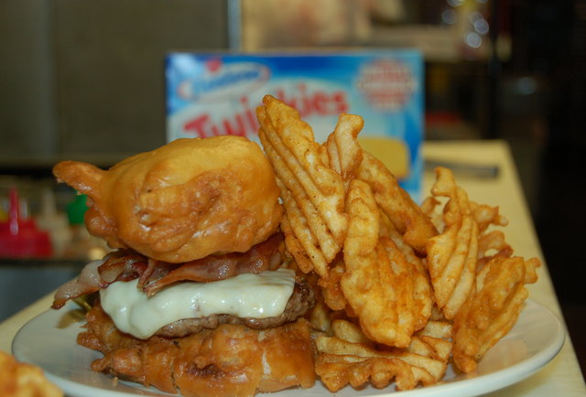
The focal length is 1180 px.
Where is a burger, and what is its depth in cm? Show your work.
Position in the image: (191, 272)
Edges: (136, 155), (250, 394)
Apparent size = √((250 − 136)² + (394 − 155)²) = 265 px
Real size ≈ 12.3 cm
Distance from the camera = focal length × real size / apparent size = 1180 × 12.3 / 265 = 54.8 cm
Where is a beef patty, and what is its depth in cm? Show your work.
Position in the image: (213, 321)
Edges: (155, 334), (314, 301)
Apparent size = √((314 − 155)² + (334 − 301)²) = 162 px
Real size ≈ 7.6 cm
Distance from the camera = focal length × real size / apparent size = 1180 × 7.6 / 162 = 55.4 cm
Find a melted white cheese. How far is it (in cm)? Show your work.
Position in the image: (197, 300)
Edges: (105, 311), (292, 289)
Apparent size = √((292 − 105)² + (311 − 289)²) = 188 px
Real size ≈ 8.7 cm
Distance from the camera = focal length × real size / apparent size = 1180 × 8.7 / 188 = 54.6 cm
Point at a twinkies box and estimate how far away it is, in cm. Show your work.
Position in the image: (310, 92)
Edges: (168, 83), (422, 111)
Apparent size = √((422 − 168)² + (111 − 83)²) = 256 px
Real size ≈ 20.4 cm
Distance from the camera = focal length × real size / apparent size = 1180 × 20.4 / 256 = 94.0 cm
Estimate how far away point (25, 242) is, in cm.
106.4
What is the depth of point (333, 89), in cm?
93.5
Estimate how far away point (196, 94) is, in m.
0.931
